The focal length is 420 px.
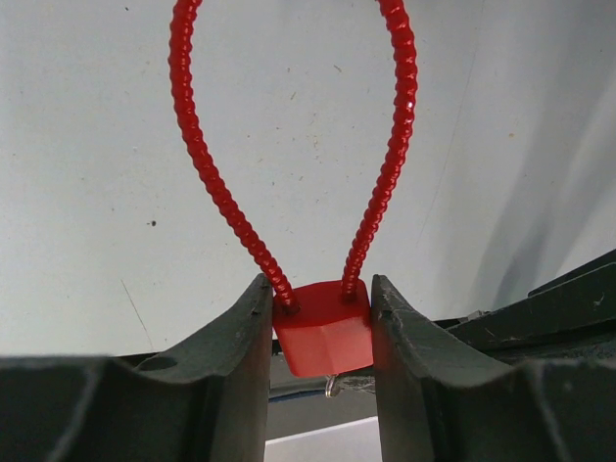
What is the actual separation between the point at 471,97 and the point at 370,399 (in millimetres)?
342

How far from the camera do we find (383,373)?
0.118m

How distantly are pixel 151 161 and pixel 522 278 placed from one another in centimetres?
43.1

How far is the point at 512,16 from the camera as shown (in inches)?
12.76

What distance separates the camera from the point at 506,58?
13.42 inches

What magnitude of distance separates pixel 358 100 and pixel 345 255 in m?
0.137

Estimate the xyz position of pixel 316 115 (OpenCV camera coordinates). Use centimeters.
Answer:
(0.7, -8.4, 30.7)

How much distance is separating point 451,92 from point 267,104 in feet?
0.508

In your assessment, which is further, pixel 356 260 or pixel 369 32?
pixel 369 32

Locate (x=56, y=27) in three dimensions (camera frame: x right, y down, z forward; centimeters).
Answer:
(-13.5, -10.9, 23.3)

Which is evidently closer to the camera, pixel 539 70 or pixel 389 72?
pixel 389 72

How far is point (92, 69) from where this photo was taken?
247mm

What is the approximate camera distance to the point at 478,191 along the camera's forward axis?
15.77 inches

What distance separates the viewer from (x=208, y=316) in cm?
35.7

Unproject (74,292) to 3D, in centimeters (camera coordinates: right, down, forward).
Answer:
(-16.5, 4.3, 30.6)

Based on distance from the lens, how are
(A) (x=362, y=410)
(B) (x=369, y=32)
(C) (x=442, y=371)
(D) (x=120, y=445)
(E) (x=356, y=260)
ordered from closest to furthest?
(D) (x=120, y=445) < (C) (x=442, y=371) < (E) (x=356, y=260) < (B) (x=369, y=32) < (A) (x=362, y=410)

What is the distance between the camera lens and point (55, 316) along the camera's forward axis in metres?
0.310

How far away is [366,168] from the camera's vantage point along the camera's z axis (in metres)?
0.343

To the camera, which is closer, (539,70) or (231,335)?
(231,335)

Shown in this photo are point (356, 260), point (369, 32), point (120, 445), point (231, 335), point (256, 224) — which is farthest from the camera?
point (256, 224)

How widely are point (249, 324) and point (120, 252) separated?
23.8 centimetres

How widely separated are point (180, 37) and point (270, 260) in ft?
0.214

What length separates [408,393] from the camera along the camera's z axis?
0.080 m
